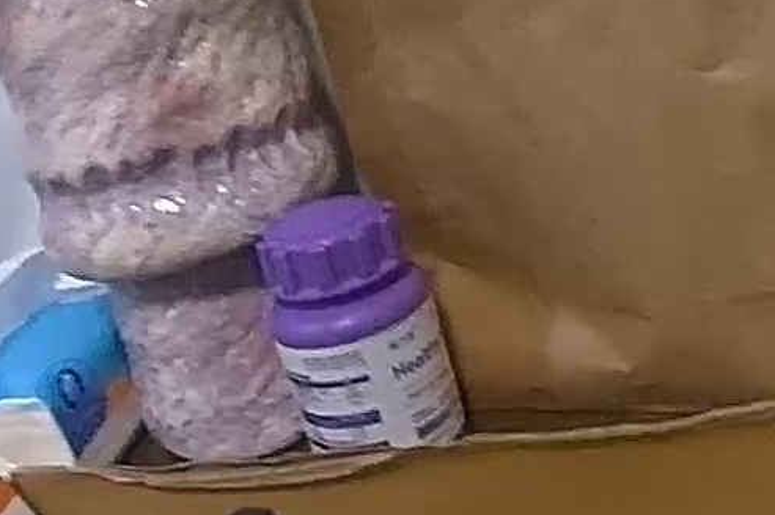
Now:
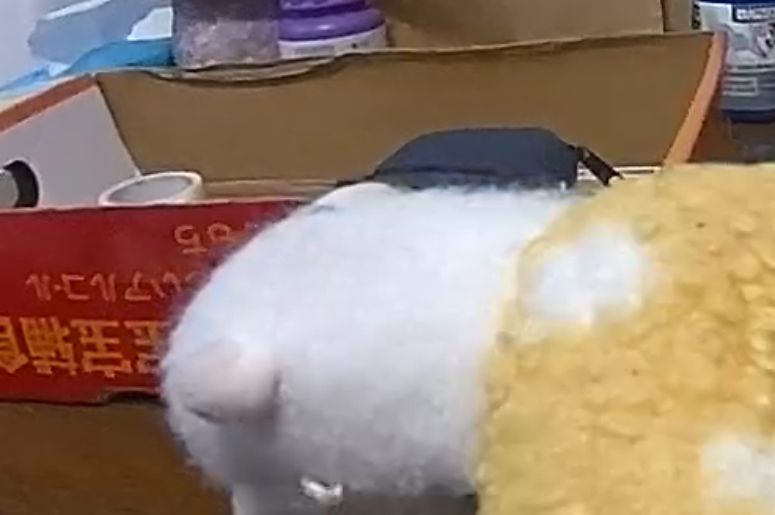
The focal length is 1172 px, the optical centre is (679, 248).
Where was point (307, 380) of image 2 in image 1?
out of view
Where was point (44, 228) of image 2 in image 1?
out of view
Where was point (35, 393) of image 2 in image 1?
out of view
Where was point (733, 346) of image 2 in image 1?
out of view
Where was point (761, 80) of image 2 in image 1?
out of view
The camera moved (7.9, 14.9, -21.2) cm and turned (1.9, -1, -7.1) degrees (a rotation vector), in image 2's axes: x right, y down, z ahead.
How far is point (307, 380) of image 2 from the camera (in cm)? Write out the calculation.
Same point in image 1: out of view, so can't triangulate
Depth by eye ≈ 14.5 cm
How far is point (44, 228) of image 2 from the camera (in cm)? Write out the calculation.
Same point in image 1: out of view, so can't triangulate
Depth by eye ≈ 32.8 cm
